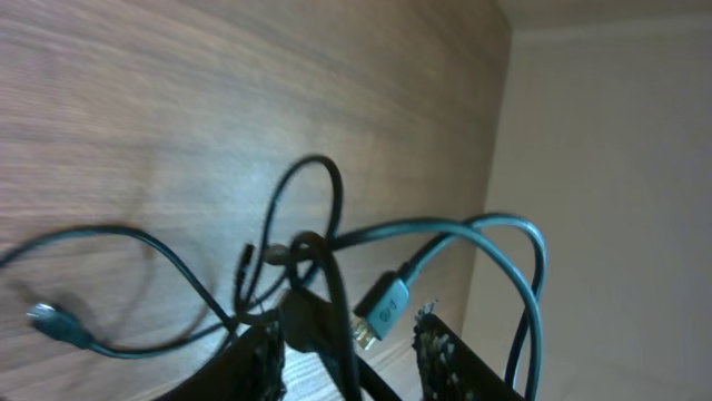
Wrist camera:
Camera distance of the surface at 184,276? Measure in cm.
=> The surface at 184,276 sits about 27.8 cm away.
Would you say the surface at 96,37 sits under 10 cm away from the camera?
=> No
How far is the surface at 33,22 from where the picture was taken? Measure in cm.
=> It's 18.8 cm away.
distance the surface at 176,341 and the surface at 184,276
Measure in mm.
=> Straight line: 53 mm.
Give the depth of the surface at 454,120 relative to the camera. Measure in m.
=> Around 0.618 m.
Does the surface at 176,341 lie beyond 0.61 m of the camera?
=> No
